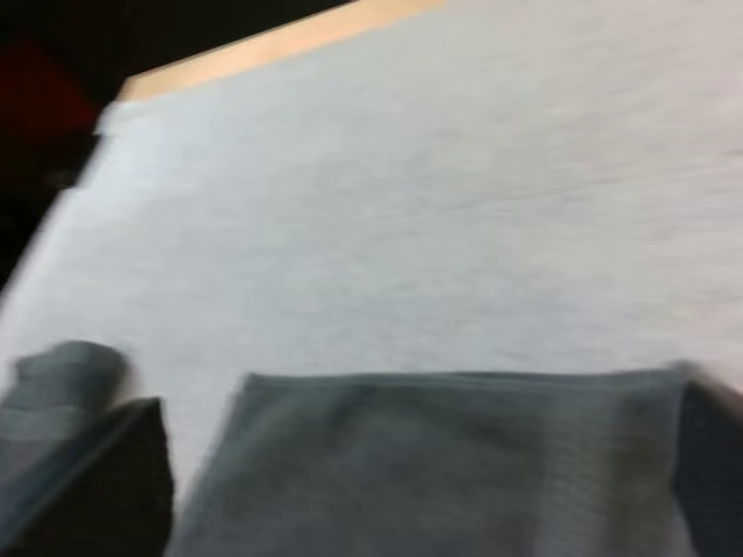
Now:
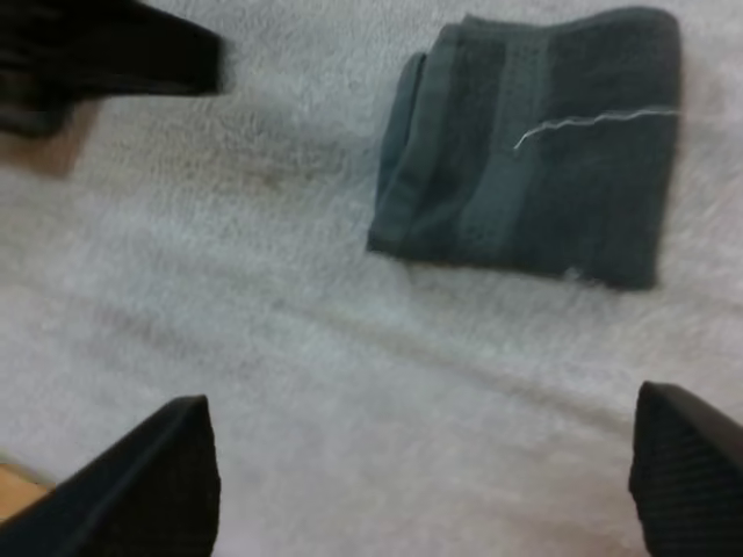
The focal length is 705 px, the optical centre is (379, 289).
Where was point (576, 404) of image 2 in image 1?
out of view
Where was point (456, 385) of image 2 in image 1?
out of view
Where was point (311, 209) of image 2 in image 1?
out of view
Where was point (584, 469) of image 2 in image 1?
out of view
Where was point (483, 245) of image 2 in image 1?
out of view
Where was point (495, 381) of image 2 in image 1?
out of view
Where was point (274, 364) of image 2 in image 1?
out of view
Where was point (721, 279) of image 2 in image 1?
out of view
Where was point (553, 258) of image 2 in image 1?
out of view
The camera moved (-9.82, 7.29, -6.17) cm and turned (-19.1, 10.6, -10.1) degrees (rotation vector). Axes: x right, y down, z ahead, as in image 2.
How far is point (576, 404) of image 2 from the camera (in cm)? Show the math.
Same point in image 1: out of view, so can't triangulate
Depth ≈ 37.4 cm
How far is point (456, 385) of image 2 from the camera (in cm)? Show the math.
Same point in image 1: out of view, so can't triangulate
Depth ≈ 39.6 cm
